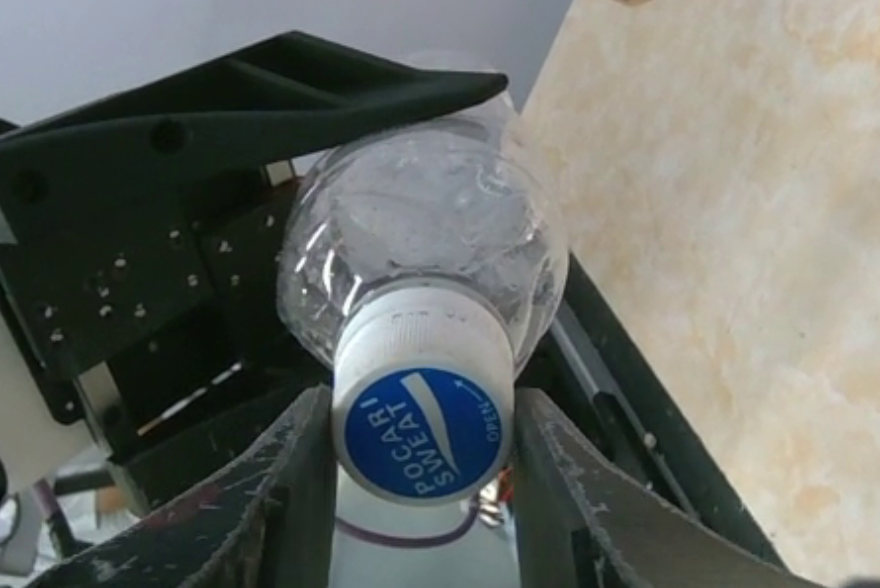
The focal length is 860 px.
Operator: What is the Euclidean distance from the gripper fingertips to the small white cap at (x=424, y=357)? Use a full sentence.
Robot: From the end effector fingertips to the small white cap at (x=424, y=357) it is 0.019 m.
